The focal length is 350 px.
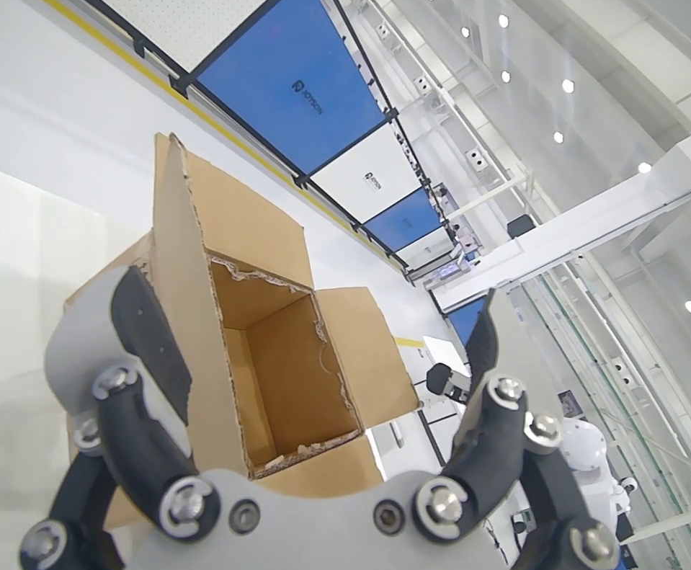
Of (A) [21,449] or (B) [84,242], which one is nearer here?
(A) [21,449]

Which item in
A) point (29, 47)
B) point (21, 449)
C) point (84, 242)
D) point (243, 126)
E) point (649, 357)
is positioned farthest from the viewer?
point (649, 357)

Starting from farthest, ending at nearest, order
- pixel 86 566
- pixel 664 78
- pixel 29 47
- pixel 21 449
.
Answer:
pixel 664 78 > pixel 29 47 > pixel 21 449 > pixel 86 566

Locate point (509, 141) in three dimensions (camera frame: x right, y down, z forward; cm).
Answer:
(296.0, -259.4, 630.3)

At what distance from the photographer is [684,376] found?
5416 mm

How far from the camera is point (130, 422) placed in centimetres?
7.0

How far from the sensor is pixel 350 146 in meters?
3.137

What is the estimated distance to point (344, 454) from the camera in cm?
41.9

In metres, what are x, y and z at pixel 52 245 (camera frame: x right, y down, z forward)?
(-0.353, -0.047, 0.376)

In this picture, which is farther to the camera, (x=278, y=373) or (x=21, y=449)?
(x=278, y=373)

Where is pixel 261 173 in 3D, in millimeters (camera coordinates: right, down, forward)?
(-669, -895, 2677)

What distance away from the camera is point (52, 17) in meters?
1.369

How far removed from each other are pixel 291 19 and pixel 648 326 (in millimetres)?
6834

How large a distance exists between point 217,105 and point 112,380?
2759 millimetres

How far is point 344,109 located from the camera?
2.737 m

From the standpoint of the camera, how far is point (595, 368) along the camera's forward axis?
6.315 m

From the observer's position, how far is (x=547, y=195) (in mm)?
5995

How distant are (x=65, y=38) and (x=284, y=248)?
1853mm

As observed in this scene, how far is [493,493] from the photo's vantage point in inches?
2.66

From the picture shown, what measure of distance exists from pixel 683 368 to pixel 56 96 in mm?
7980

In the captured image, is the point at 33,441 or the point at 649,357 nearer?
the point at 33,441

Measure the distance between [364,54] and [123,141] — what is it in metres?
1.774

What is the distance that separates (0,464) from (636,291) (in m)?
7.592
